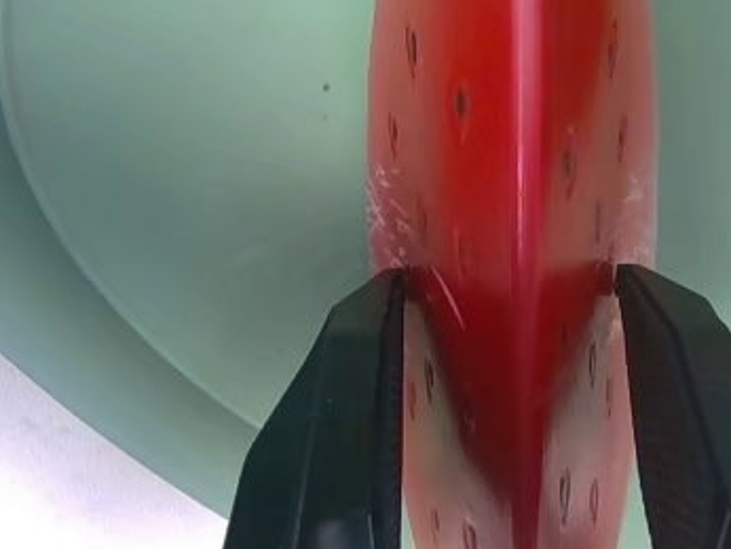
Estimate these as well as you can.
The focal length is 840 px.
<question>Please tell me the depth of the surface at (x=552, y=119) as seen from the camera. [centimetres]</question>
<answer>The depth is 9.5 cm.</answer>
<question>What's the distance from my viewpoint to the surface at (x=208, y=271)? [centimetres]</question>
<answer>Approximately 13.9 cm.</answer>
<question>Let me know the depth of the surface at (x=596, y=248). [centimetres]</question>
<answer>The surface at (x=596, y=248) sits about 11.2 cm away.</answer>
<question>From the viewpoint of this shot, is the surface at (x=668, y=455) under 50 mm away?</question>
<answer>no</answer>
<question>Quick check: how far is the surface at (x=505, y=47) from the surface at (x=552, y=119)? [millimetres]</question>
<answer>About 10 mm apart.</answer>
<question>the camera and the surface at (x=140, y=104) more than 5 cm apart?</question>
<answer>yes</answer>
